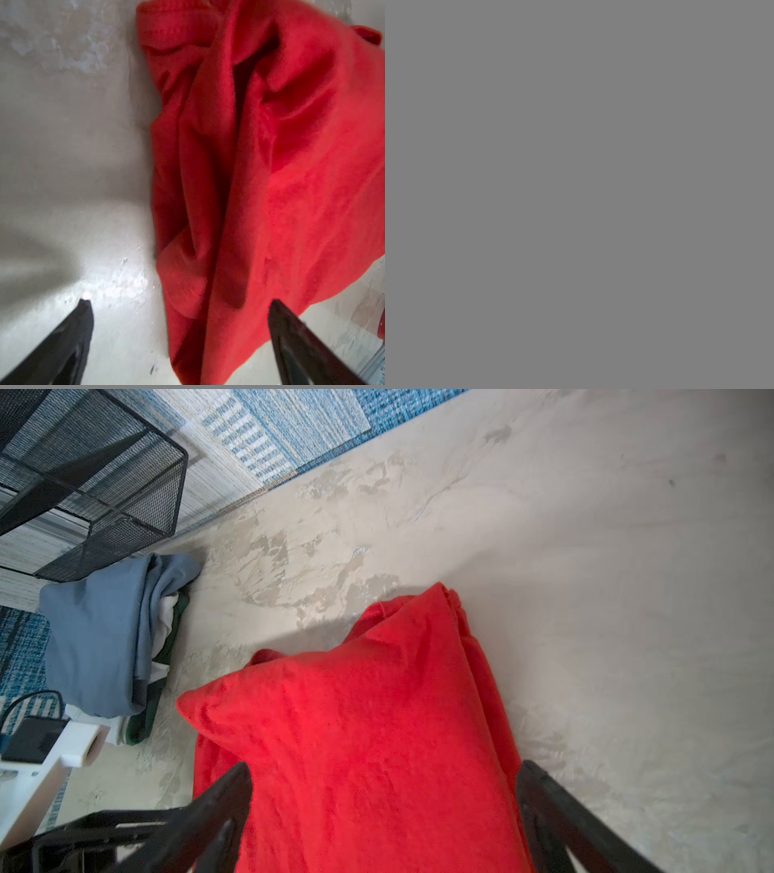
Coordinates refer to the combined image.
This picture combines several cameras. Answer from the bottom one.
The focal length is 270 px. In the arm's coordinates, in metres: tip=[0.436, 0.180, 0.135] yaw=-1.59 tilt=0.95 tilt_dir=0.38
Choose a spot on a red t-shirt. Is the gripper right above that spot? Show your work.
Red t-shirt: at (377, 745)
Going straight down, the gripper lands at: (448, 765)
Error right in the picture ≈ -0.047 m
Error up in the picture ≈ 0.011 m
Picture right, in the arm's axes = (cos(yaw), sin(yaw)) = (cos(-1.59), sin(-1.59)) = (-0.019, -1.000)
Picture up, in the arm's axes = (-sin(yaw), cos(yaw)) = (1.000, -0.019)
Move = error right · picture right + error up · picture up = -0.047 · (-0.019, -1.000) + 0.011 · (1.000, -0.019) = (0.012, 0.047) m
New position = tip + move = (0.436, 0.180) + (0.012, 0.047) = (0.448, 0.227) m
Distance to move = √(0.012² + 0.047²) = 0.049 m
Lined up (within 0.02 m)? 0.049 ≥ 0.02, so no
